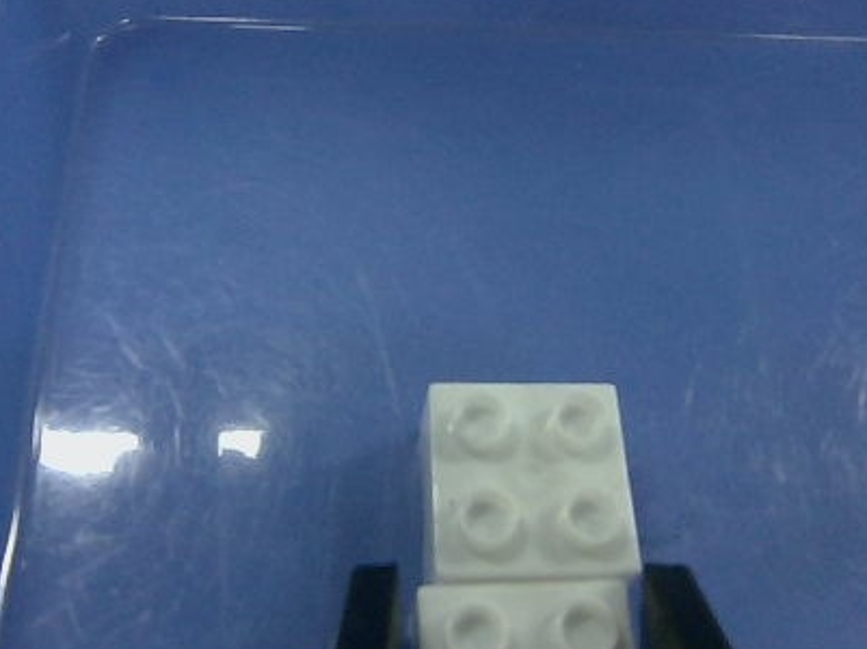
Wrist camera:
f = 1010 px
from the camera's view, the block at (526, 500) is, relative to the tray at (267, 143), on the right.
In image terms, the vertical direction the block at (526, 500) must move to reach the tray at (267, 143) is up.
